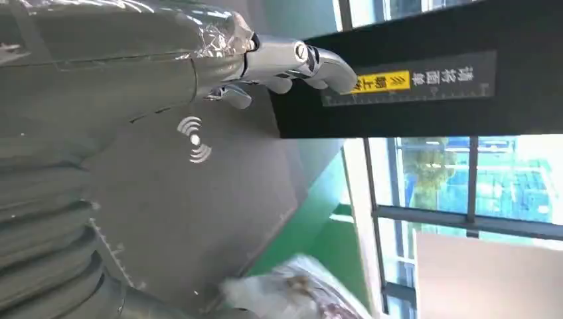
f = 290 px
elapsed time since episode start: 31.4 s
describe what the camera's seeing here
A glossy dark robot hand reaches across a dark grey surface toward a black bar with a yellow-marked Chinese label, with a crinkly clear-wrapped item, a green panel and bright windows also in view.
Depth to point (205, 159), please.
around 346 millimetres
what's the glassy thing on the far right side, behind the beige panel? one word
Window
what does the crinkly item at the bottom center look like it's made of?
Clear plastic
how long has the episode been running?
It's been running for 31.4 s.
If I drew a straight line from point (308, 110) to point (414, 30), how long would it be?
around 174 millimetres
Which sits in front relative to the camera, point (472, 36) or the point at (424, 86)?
point (472, 36)
